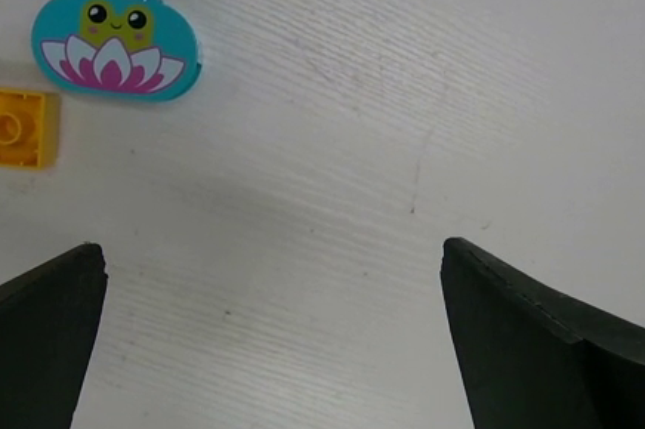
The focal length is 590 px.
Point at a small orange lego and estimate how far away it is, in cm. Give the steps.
Pixel: (12, 125)
Endpoints: (7, 167), (13, 88)
Apparent size = √((13 − 7)² + (167 − 88)²) = 79 px
Physical size ≈ 3.2 cm
Distance = focal length × physical size / apparent size = 590 × 3.2 / 79 = 23.9 cm
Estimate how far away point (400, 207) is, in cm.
27.5
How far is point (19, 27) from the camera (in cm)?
24.9
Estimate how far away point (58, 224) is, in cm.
26.2
